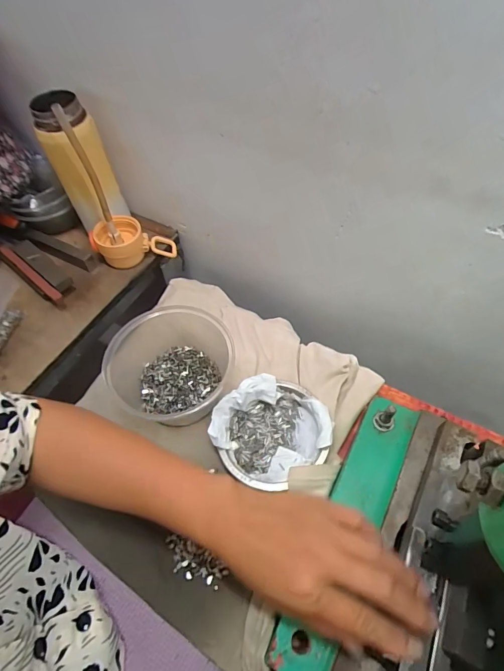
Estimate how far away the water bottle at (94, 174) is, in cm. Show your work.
Opposite edges: (33, 97), (142, 260)
True size ~ 25.4 cm
Size in pixels = sqrt((142 - 33)**2 + (260 - 97)**2) = 196 px
Focal length ~ 370 px
Distance from the camera = focal length * true size / size in pixels = 370 * 25.4 / 196 = 47.9 cm
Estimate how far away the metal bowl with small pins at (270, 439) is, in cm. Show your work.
Opposite edges: (229, 473), (319, 400)
True size ~ 13.1 cm
Size in pixels = sqrt((319 - 229)**2 + (473 - 400)**2) = 116 px
Distance from the camera = focal length * true size / size in pixels = 370 * 13.1 / 116 = 41.8 cm
